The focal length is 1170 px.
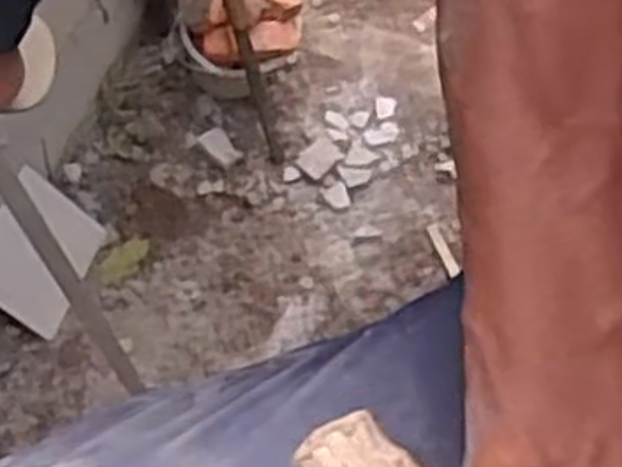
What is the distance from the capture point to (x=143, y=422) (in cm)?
52.5

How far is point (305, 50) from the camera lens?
9.291 feet

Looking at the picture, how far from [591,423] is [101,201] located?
2.37 meters

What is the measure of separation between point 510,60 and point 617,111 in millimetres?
35

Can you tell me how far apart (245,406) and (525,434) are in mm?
172

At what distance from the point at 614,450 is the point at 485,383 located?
4.1 centimetres

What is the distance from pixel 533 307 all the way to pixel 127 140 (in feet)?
8.00

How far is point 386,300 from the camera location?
105.17 inches

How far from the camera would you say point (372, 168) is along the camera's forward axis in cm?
279.6

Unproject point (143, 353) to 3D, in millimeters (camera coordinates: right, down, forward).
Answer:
(-366, 263, 2540)

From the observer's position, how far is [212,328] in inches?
101.73

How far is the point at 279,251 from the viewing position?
2.69 metres

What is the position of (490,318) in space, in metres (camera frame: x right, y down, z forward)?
(0.055, 0.026, 0.376)

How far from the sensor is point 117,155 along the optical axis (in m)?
2.73

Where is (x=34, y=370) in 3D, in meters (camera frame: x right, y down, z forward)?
(-0.596, 0.299, 2.475)

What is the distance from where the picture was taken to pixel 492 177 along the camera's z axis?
37.7cm

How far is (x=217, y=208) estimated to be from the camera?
8.943 feet
